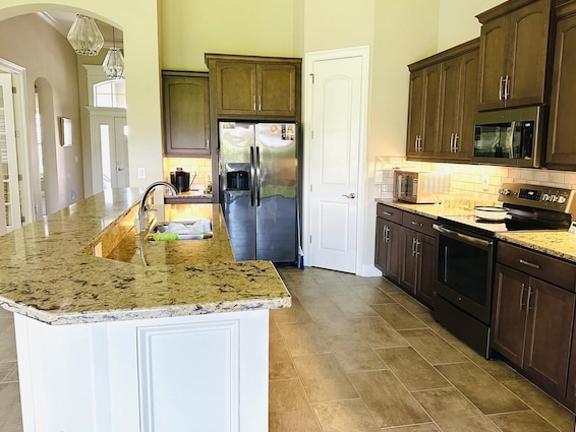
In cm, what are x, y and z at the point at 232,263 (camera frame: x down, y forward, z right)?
(16, 151, -19)

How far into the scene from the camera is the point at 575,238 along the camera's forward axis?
8.88 feet

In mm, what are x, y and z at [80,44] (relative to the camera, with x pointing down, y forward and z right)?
(-1889, 4901, -2273)

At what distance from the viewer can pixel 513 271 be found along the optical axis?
273 centimetres

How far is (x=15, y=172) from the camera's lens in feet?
20.3

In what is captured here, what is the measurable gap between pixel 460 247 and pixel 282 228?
2478 millimetres

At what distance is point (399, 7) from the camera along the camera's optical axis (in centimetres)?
462

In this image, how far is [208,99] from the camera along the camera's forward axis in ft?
17.6

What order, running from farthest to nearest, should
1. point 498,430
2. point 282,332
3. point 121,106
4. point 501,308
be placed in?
point 121,106, point 282,332, point 501,308, point 498,430

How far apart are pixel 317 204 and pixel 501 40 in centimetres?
267

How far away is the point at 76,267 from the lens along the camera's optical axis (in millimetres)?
1406

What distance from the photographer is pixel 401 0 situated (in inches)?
181

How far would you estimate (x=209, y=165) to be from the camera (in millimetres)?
5720

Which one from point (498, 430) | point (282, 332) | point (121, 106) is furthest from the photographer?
point (121, 106)

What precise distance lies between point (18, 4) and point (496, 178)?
4763mm

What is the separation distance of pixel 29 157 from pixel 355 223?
4741 millimetres

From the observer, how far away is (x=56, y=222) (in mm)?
2224

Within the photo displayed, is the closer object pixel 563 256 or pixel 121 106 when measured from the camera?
pixel 563 256

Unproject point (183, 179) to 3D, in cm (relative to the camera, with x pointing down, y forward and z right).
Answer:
(-44, 538, -126)

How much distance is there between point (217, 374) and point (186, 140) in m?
4.45

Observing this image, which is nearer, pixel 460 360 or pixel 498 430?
pixel 498 430

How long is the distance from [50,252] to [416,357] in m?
2.43

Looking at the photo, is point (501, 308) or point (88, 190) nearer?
point (501, 308)
